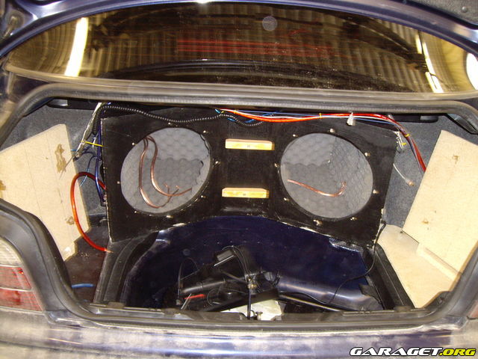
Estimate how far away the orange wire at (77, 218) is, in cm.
143.3
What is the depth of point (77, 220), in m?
1.38
